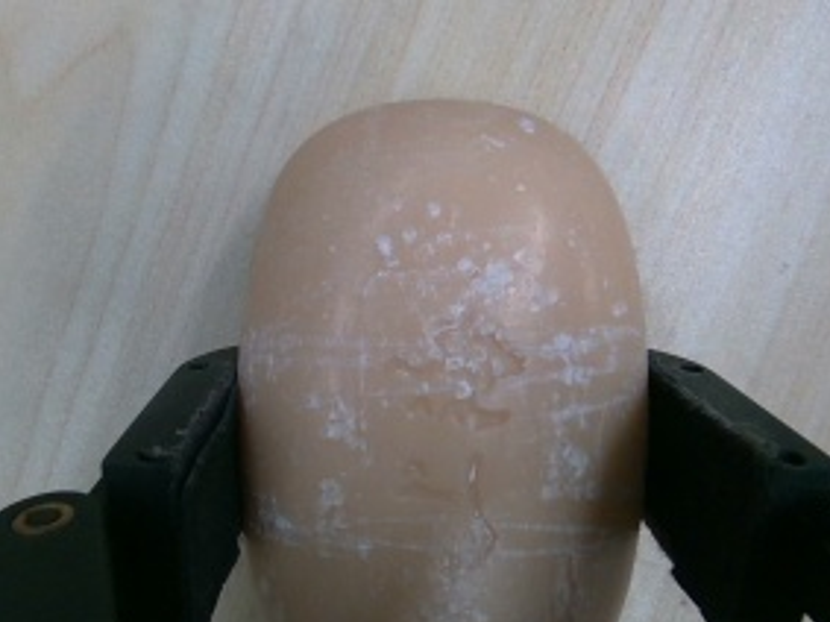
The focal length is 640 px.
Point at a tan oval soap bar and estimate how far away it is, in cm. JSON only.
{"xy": [444, 344], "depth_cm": 7.3}
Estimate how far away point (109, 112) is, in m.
0.12
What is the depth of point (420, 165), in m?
0.08
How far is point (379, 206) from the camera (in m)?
0.08
